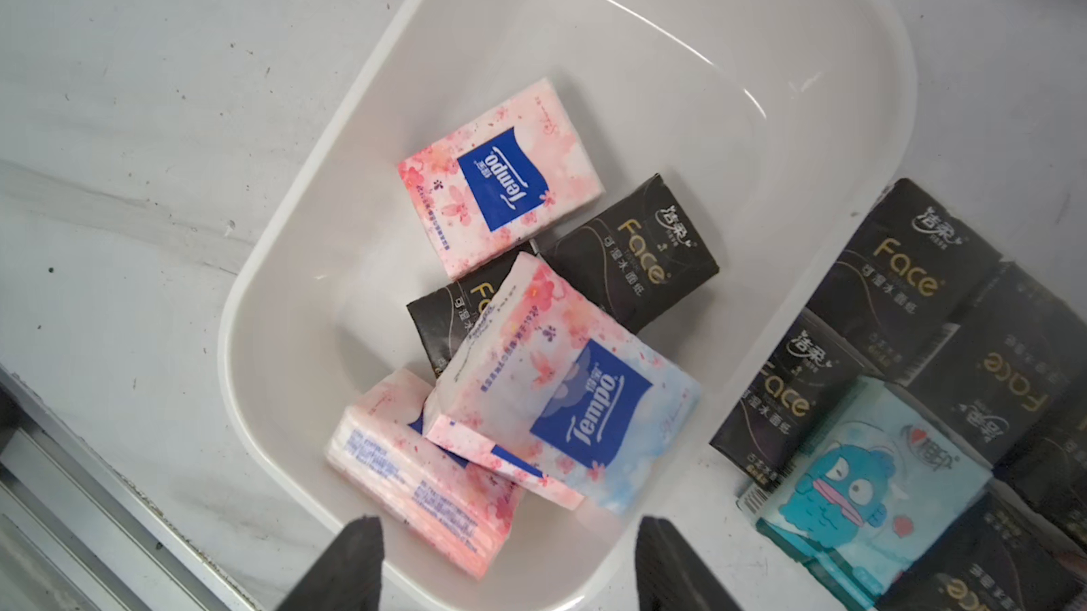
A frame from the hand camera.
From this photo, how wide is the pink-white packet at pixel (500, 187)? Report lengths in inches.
2.1 inches
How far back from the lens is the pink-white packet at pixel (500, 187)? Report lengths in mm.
192 millimetres
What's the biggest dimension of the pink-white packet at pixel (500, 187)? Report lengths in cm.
7.3 centimetres
